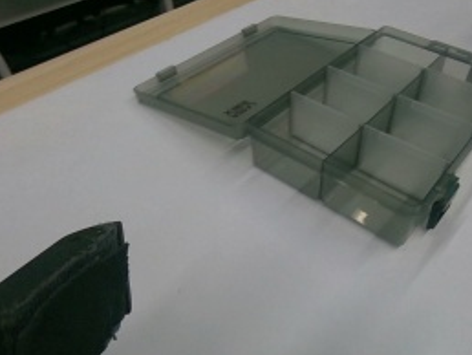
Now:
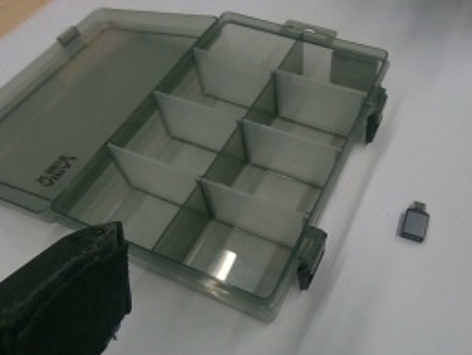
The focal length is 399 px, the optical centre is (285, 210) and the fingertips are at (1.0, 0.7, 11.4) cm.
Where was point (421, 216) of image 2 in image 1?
out of view
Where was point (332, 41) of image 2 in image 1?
out of view
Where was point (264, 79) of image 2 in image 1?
[415, 73]
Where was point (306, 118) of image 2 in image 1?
[445, 107]
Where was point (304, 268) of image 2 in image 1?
[440, 203]
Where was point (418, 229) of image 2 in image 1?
out of view
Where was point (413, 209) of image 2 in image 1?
out of view
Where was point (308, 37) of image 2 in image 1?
[451, 54]
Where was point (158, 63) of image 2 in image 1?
[317, 57]
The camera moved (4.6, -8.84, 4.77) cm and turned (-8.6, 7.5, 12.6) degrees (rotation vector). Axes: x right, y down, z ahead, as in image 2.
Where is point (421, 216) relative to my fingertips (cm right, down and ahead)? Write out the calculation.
Match in image 1: out of view, so can't triangulate
Depth by eye ≈ 24.4 cm
Right of the camera = (x - centre x) · depth / focal length = (421 - 285) · 24.4 / 399 = 8.3 cm
Down from the camera = (y - centre y) · depth / focal length = (216 - 210) · 24.4 / 399 = 0.4 cm
Offset = (right, down, depth) - fingertips = (8.3, 0.4, 24.4) - (1.0, 0.7, 11.4) = (7.3, -0.3, 13.0) cm
Would the fingertips close on that exact spot? no
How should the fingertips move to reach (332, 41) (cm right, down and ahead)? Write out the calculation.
Match in image 1: out of view, so can't triangulate
Depth by eye ≈ 28.6 cm
Right of the camera = (x - centre x) · depth / focal length = (332 - 285) · 28.6 / 399 = 3.4 cm
Down from the camera = (y - centre y) · depth / focal length = (41 - 210) · 28.6 / 399 = -12.1 cm
Offset = (right, down, depth) - fingertips = (3.4, -12.1, 28.6) - (1.0, 0.7, 11.4) = (2.4, -12.8, 17.2) cm
Would the fingertips close on that exact spot? no
